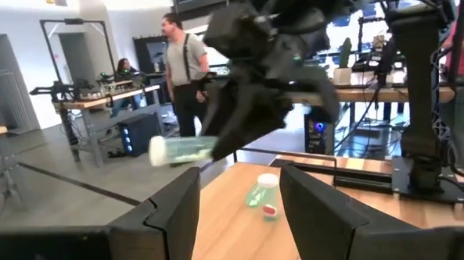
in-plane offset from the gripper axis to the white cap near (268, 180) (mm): right 59, down 118
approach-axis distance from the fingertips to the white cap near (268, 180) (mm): 199
